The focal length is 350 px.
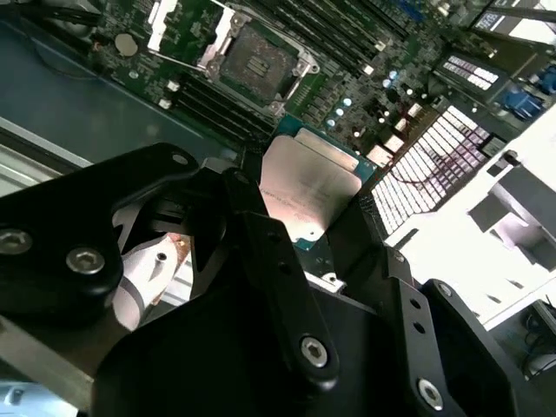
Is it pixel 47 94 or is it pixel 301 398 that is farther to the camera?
pixel 47 94

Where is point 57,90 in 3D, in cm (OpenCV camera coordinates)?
(-21.1, -11.2, 33.0)

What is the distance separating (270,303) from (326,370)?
0.016 meters

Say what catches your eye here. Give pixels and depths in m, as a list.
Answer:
- chip (308, 187): 0.143 m

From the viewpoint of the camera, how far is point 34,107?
0.320 m

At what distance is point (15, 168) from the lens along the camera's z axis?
0.223 m

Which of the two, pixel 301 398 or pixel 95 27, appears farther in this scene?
pixel 95 27

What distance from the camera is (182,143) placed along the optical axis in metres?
0.352

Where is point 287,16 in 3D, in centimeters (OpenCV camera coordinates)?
(1.0, -17.1, 30.8)

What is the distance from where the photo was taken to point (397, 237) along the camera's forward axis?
274 millimetres

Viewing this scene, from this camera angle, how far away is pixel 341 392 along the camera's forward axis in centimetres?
6.4

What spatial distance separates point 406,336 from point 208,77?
0.316 m

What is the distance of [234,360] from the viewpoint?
0.063 m

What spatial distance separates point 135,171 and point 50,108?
30.5 cm

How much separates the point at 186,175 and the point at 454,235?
45.5 centimetres

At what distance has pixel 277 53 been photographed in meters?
0.324

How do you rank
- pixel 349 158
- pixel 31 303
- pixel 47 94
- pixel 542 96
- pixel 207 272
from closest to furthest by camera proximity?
pixel 31 303
pixel 207 272
pixel 349 158
pixel 542 96
pixel 47 94

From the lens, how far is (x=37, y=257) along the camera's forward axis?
0.059m
